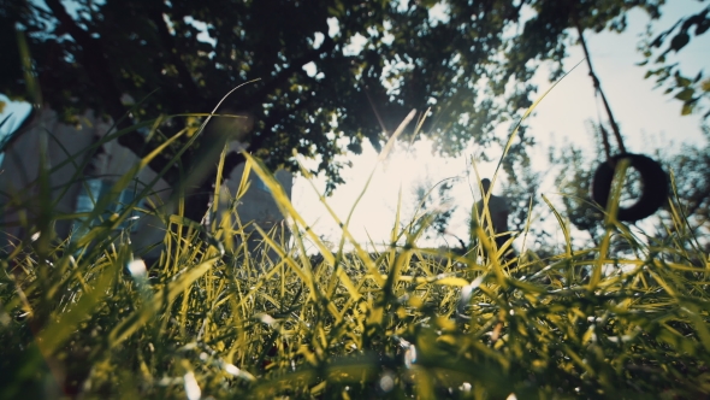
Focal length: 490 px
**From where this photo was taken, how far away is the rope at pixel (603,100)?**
3.76 m

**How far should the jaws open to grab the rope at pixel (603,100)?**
0.03 m

